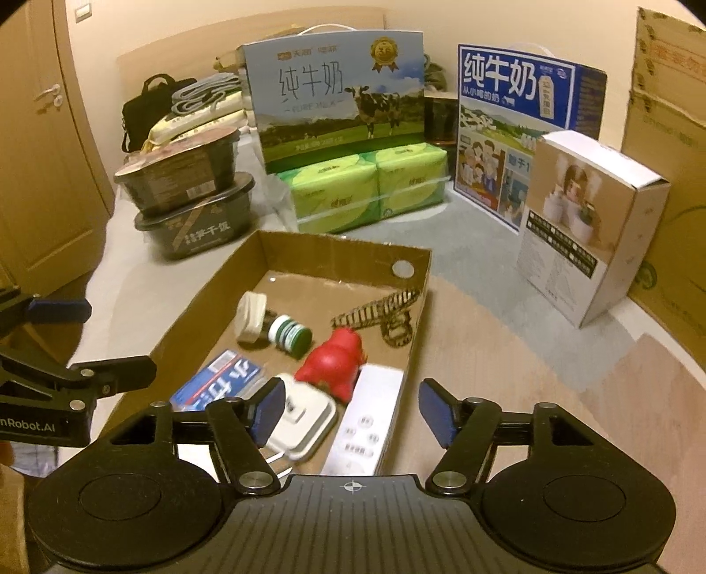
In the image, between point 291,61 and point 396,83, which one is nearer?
point 291,61

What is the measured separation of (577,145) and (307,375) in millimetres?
358

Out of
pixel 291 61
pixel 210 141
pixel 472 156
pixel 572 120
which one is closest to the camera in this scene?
pixel 572 120

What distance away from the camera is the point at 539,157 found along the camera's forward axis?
0.293 m

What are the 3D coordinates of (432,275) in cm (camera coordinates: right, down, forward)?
(9.9, -3.6, 40.3)

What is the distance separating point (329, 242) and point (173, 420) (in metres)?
0.306

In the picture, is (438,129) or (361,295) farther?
(438,129)

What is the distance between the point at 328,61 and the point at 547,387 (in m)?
0.478

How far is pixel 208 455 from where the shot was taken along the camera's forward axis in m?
0.237

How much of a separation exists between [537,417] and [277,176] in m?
0.454

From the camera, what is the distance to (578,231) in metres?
0.279

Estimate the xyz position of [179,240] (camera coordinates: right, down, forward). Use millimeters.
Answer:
(-268, -98, 454)

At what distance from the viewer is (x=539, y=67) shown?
28.7cm

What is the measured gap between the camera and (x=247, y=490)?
0.053m

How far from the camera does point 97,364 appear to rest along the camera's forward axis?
12.6 cm

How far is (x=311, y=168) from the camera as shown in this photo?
0.447 meters

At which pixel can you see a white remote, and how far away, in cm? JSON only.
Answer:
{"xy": [366, 424], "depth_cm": 24.8}

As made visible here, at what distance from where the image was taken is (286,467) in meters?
0.241
